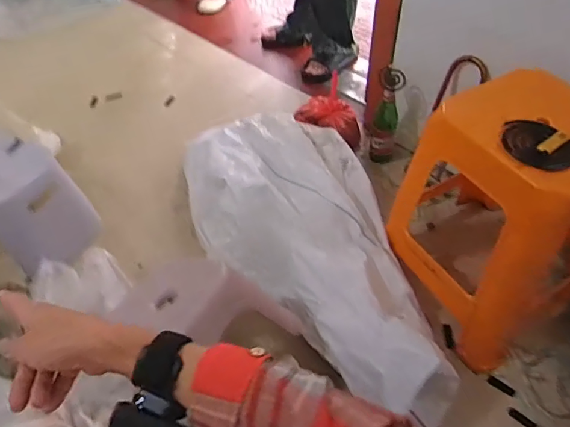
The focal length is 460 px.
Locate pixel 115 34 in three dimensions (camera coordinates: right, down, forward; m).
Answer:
(-0.765, -0.809, 2.071)

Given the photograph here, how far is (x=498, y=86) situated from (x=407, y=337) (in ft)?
1.682

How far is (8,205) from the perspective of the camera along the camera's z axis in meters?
1.062

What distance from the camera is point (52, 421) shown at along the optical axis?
2.179 feet

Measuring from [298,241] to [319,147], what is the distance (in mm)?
327

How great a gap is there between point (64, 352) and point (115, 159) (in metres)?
1.176

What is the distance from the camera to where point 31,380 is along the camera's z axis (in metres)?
0.429

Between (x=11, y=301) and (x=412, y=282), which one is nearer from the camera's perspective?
(x=11, y=301)

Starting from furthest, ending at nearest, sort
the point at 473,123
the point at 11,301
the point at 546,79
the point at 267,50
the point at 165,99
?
the point at 267,50 > the point at 165,99 > the point at 546,79 > the point at 473,123 > the point at 11,301

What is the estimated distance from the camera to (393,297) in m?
1.032

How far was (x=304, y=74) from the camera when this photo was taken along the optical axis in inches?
71.48

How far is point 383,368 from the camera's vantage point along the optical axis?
0.856 metres

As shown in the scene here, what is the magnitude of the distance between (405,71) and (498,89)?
49.2cm

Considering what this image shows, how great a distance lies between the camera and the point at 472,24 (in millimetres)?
1085

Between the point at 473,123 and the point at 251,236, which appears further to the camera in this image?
the point at 251,236

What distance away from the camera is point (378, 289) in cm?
101.7

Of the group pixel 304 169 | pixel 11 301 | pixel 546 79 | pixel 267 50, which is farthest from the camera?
pixel 267 50

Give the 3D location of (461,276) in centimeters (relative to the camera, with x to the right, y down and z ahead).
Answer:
(43.7, 15.3, 114.3)

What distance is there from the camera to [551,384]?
99.4 cm

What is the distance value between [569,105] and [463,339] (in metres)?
0.547

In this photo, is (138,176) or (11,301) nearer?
(11,301)

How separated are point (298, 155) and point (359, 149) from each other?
0.351m

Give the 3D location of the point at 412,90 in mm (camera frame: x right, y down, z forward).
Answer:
(388, -373, 1367)
